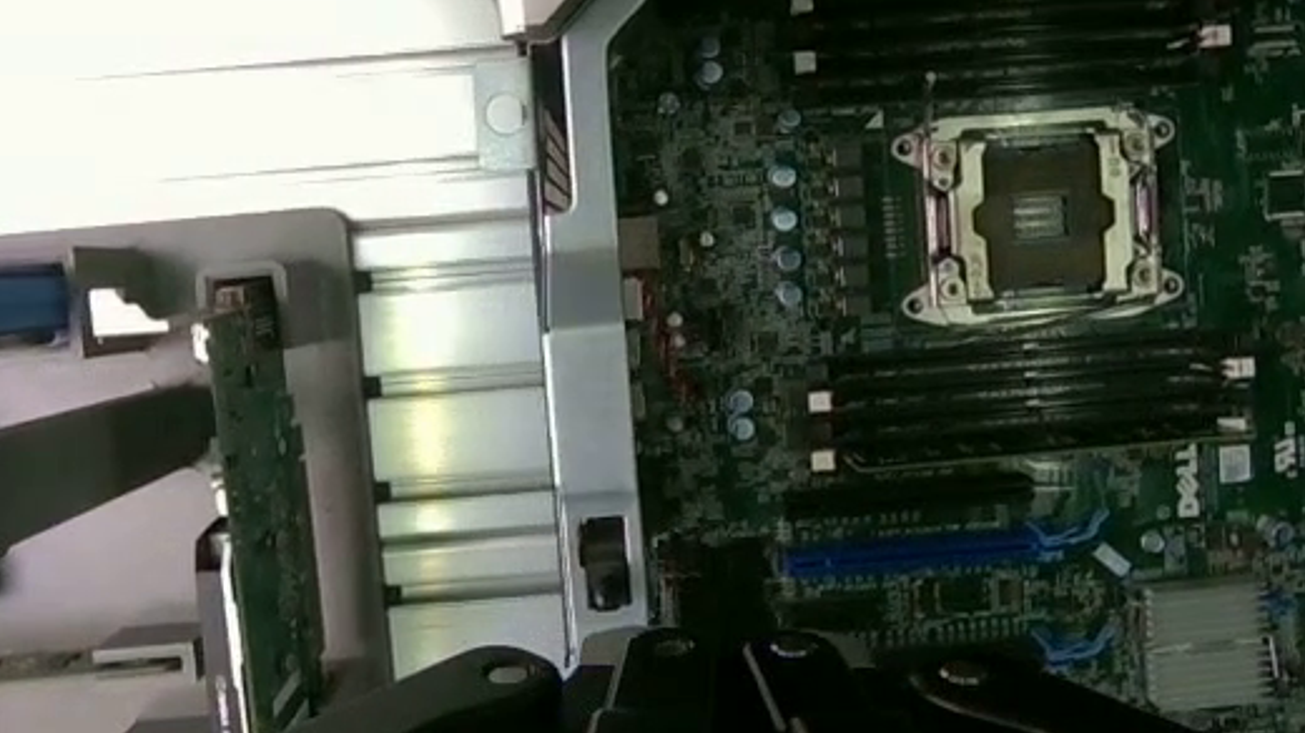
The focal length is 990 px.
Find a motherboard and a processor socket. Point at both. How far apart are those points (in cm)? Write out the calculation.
Motherboard: at (1027, 277), depth ≈ 35.3 cm
Processor socket: at (1040, 207), depth ≈ 35.3 cm
Offset across the image ≈ 2.6 cm
Depth offset = 35.3 − 35.3 = 0.0 cm
Total distance = √(offset across the image² + depth offset²) = √(2.6² + 0.0²) = 2.6 cm
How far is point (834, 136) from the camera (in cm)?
35.3
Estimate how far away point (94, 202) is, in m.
0.37
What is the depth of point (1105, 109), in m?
0.35
